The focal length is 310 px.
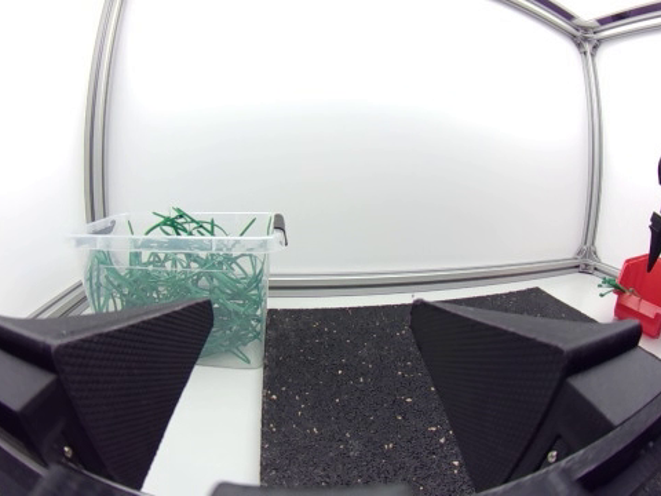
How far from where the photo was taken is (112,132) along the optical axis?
0.50 meters

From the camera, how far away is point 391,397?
1.023 ft

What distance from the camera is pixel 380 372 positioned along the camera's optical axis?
0.36 m

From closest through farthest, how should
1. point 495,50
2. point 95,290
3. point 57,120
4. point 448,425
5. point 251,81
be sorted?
point 448,425, point 95,290, point 57,120, point 251,81, point 495,50

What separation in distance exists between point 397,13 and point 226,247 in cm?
61.7

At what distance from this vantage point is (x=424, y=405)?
0.29 metres

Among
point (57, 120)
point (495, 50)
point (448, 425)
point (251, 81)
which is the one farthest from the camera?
point (495, 50)

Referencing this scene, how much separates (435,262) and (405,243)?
3.77 inches

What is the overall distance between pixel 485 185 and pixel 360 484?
2.216 ft

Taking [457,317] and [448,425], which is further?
[448,425]

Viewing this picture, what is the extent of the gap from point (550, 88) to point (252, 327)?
943 mm

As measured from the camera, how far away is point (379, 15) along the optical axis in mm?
530

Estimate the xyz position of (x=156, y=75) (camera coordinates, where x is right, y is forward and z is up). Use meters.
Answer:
(-0.351, 0.489, 0.347)

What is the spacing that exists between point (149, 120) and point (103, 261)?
14.28 inches

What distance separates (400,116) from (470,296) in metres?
0.40

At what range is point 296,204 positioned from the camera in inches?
24.09

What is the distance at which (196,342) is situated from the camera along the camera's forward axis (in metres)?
0.08

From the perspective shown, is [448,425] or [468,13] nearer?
[448,425]

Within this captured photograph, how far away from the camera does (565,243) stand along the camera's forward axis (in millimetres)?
774

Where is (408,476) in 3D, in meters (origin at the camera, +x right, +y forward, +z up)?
(0.068, 0.205, -0.191)

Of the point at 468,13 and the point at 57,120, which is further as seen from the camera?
the point at 468,13

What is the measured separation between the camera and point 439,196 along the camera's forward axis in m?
0.66

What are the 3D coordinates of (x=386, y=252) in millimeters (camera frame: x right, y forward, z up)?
(121, 671, -11)
